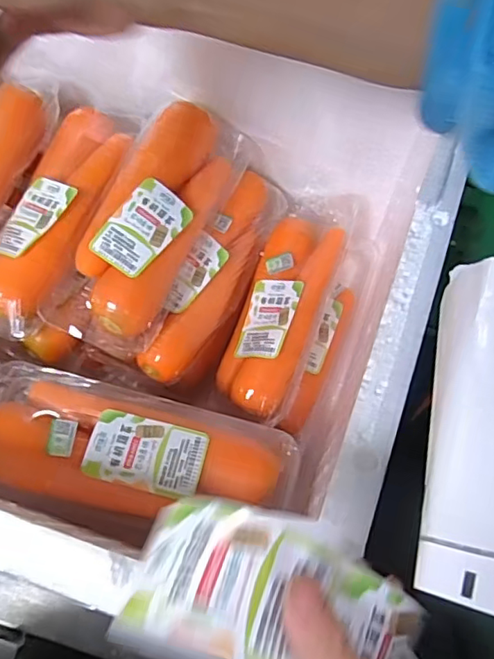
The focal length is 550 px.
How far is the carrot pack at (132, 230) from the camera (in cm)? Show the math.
Edges: (197, 104), (48, 363)
Real size ~ 25.4 cm
Apparent size = sqrt((197 - 48)**2 + (363 - 104)**2) = 299 px
Distance = focal length * real size / apparent size = 550 * 25.4 / 299 = 46.7 cm
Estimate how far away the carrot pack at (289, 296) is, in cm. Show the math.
Edges: (318, 216), (244, 412)
Real size ~ 19.4 cm
Apparent size = sqrt((318 - 244)**2 + (412 - 216)**2) = 210 px
Distance = focal length * real size / apparent size = 550 * 19.4 / 210 = 50.8 cm
